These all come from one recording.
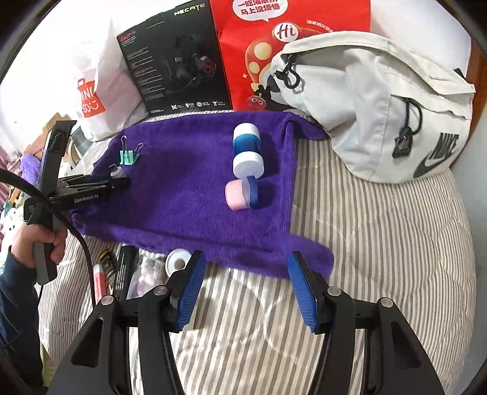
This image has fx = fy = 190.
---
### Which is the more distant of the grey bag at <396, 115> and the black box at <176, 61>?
the black box

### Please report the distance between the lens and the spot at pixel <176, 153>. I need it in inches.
about 10.8in

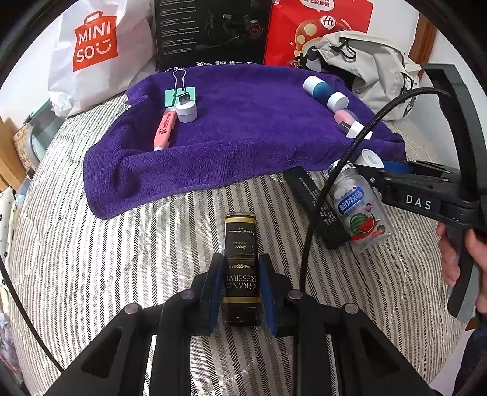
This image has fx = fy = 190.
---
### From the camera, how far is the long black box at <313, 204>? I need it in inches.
about 5.6in

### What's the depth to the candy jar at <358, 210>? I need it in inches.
about 4.9in

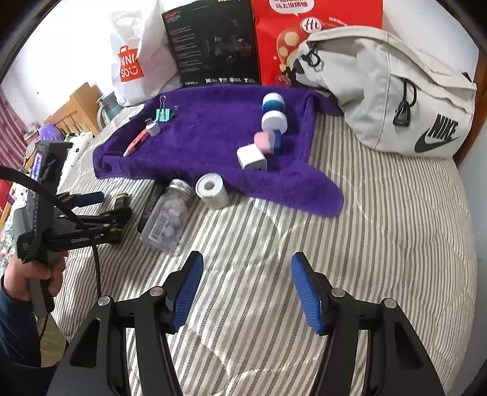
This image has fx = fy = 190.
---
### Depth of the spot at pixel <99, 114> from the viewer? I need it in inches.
about 16.6in

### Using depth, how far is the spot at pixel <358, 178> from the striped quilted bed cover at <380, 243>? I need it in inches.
about 3.5in

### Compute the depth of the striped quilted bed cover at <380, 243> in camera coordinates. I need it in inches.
about 6.4in

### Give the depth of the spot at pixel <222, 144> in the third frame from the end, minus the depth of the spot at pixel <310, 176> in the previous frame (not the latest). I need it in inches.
3.9in

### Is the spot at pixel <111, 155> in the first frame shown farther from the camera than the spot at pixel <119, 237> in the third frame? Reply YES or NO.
YES

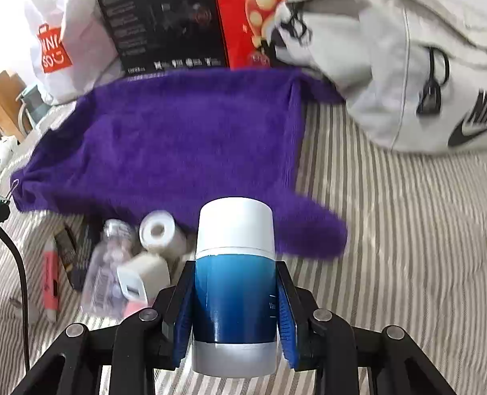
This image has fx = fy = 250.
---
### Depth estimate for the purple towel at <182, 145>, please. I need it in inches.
about 10.2in

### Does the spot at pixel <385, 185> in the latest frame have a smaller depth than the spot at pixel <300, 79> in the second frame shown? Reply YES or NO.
YES

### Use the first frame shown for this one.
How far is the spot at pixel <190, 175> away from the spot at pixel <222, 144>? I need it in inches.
about 2.7in

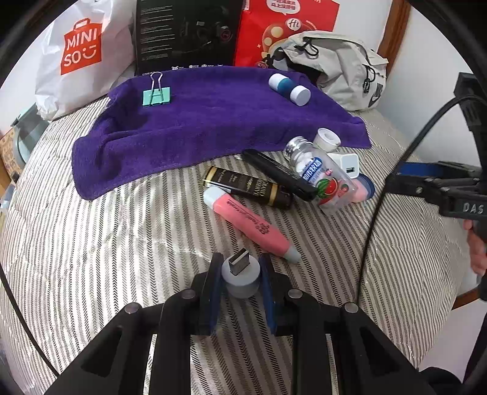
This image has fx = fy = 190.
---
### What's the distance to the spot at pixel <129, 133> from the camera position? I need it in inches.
about 5.9in

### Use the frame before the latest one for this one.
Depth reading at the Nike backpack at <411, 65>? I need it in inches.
about 5.9in

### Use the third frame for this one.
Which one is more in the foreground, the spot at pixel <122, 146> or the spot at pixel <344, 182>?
the spot at pixel <344, 182>

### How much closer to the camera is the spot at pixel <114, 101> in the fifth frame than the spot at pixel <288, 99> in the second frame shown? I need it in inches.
3.2in

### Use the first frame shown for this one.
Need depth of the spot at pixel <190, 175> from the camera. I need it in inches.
about 9.6in

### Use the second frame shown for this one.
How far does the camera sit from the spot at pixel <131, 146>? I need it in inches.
about 5.3in

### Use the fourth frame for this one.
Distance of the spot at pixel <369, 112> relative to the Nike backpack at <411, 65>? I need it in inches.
about 2.8in

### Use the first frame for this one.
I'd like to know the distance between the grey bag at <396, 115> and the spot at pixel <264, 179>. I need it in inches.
about 6.7in

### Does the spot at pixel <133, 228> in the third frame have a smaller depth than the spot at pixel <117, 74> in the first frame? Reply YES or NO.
YES

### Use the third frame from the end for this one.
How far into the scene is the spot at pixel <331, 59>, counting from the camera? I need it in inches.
about 7.0in

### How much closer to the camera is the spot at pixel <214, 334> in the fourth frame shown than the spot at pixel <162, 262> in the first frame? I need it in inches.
3.6in

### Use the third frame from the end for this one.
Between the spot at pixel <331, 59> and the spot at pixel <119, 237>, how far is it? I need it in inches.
about 14.6in

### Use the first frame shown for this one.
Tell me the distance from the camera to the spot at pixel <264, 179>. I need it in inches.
about 8.9in

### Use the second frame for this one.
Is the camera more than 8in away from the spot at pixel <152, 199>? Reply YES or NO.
NO

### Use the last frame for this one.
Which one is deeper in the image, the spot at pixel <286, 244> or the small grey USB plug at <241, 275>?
the spot at pixel <286, 244>

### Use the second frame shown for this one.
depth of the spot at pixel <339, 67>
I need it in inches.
about 8.8in

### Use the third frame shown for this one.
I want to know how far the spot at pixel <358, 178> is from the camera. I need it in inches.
about 8.1in

